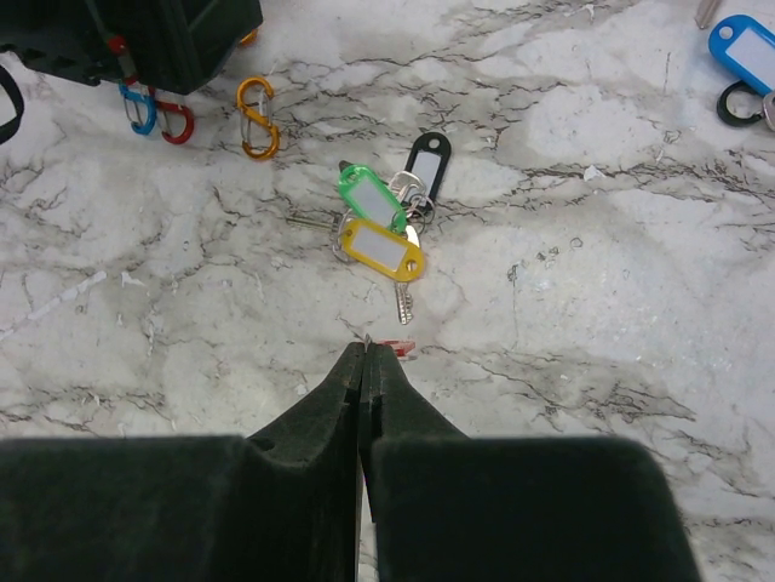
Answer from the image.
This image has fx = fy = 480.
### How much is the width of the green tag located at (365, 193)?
2.2 cm

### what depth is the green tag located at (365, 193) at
26.4 cm

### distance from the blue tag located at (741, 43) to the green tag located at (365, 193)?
19.7 cm

